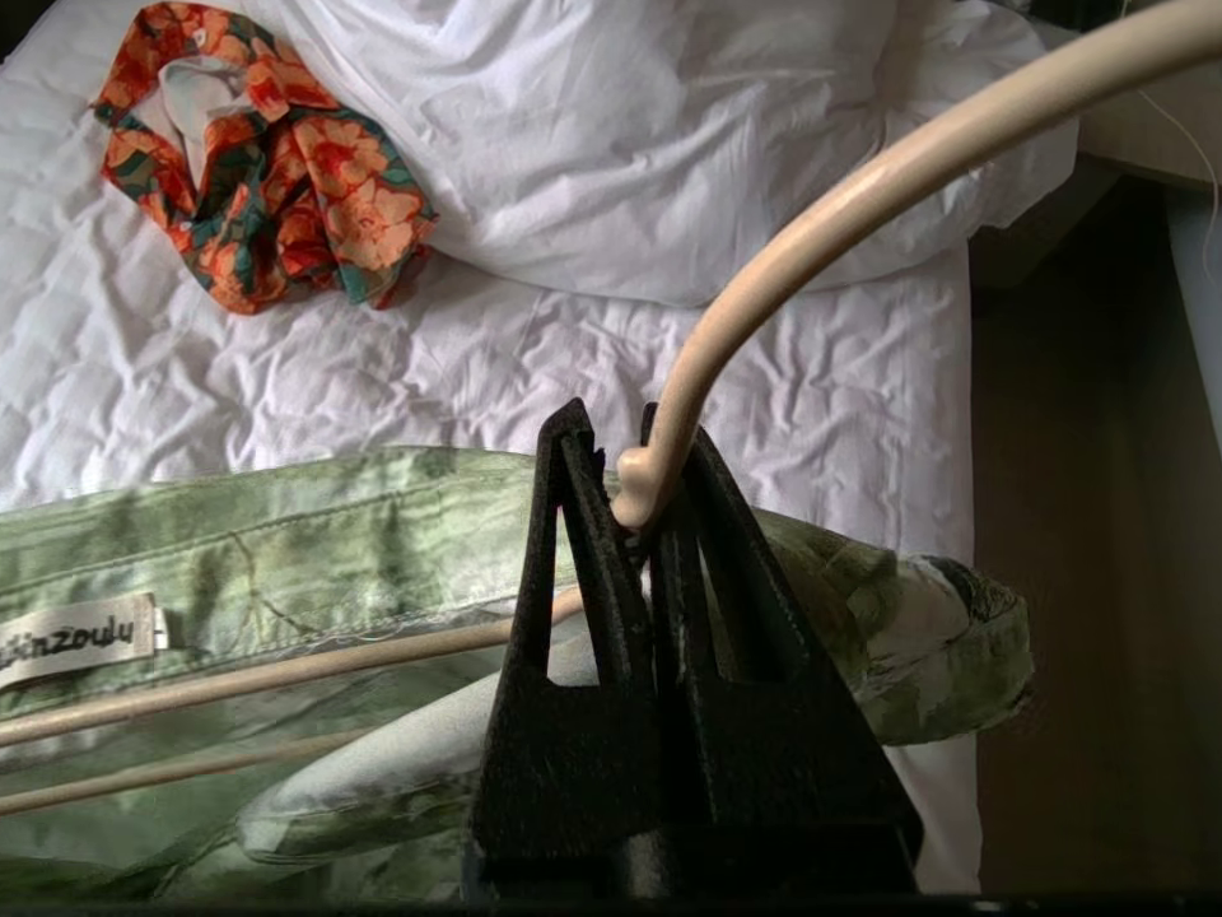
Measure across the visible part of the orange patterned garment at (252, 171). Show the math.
Physical span ≈ 22.1 cm
Opposite edges: (181, 252), (323, 91)
Span in the image = √((323 - 181)² + (252 - 91)²) = 215 px
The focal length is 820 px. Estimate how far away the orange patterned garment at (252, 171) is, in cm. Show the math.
Distance from the camera = focal length × physical span / span in the image = 820 × 22.1 / 215 = 84.3 cm
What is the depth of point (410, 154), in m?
0.818
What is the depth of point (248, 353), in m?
0.815
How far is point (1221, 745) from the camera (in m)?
1.219
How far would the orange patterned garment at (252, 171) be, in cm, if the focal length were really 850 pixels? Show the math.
Distance from the camera = focal length × physical span / span in the image = 850 × 22.1 / 215 = 87.4 cm
